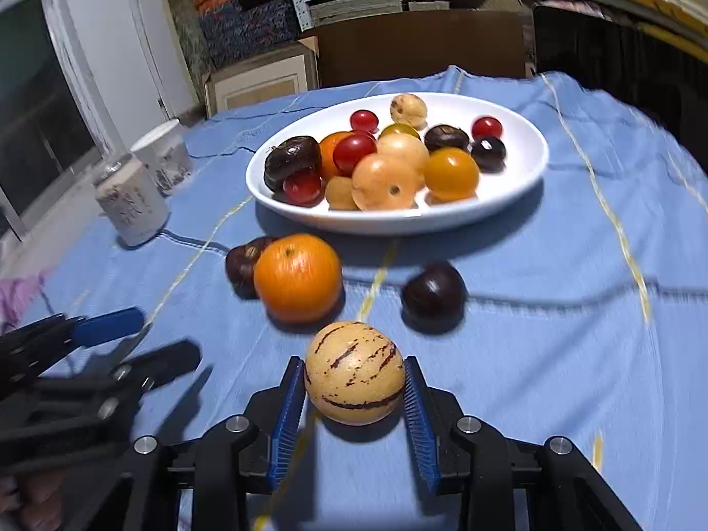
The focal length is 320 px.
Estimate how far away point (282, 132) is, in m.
0.30
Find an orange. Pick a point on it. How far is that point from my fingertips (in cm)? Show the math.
Where the fingertips would meet: at (357, 372), depth ≈ 12.9 cm
Orange: at (296, 275), depth ≈ 14.4 cm
Ahead = object depth − fingertip depth = 14.4 − 12.9 = 1.5 cm
Right of the fingertips ≈ -2.8 cm
Down from the fingertips ≈ -4.1 cm
Straight-line distance = √(ahead² + right² + down²) = √(1.5² + (-2.8)² + (-4.1)²) = 5.2 cm
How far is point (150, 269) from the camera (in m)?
0.25
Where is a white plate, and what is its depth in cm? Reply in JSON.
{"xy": [527, 150], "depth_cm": 21.4}
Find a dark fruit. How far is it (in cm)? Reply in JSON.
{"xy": [300, 153], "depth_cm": 20.1}
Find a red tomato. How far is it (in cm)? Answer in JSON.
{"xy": [359, 143], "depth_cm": 19.3}
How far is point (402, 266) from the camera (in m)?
0.19
